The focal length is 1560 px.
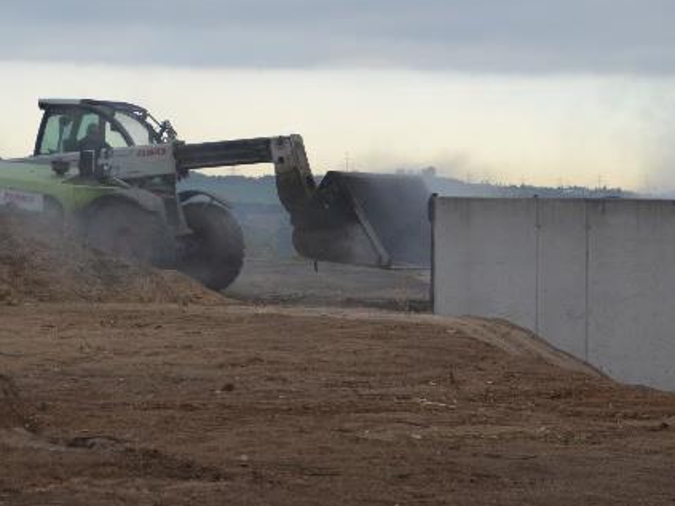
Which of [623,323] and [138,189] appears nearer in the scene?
[623,323]

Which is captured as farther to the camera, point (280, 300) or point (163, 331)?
point (280, 300)

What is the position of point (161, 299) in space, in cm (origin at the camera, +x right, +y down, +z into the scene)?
(-253, 67, 2264)

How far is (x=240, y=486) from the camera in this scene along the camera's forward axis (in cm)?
938

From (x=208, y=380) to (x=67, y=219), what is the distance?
1204cm

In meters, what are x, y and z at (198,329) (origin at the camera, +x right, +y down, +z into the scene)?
(-1.57, 0.87, 17.73)

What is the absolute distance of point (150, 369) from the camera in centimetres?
1456

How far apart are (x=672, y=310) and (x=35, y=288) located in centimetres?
882

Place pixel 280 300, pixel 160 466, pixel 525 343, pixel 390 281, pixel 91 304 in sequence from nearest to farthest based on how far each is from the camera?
pixel 160 466
pixel 525 343
pixel 91 304
pixel 280 300
pixel 390 281

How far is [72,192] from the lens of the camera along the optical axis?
83.9 ft

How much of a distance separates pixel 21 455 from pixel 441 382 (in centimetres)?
545

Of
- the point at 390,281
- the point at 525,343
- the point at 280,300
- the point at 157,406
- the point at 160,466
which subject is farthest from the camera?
the point at 390,281

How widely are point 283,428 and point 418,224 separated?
14.5m

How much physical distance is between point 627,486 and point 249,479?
2.47m

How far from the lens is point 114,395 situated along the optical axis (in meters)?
13.0

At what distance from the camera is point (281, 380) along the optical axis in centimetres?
1413

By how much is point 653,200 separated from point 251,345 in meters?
6.65

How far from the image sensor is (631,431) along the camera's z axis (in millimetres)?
12480

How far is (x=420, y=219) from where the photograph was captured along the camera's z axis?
26.1m

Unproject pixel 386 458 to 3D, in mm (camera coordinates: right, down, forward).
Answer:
(335, 1393, 10574)

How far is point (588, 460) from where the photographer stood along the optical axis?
431 inches

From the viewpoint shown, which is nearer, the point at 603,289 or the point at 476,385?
the point at 476,385

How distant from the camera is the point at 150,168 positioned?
86.7 ft
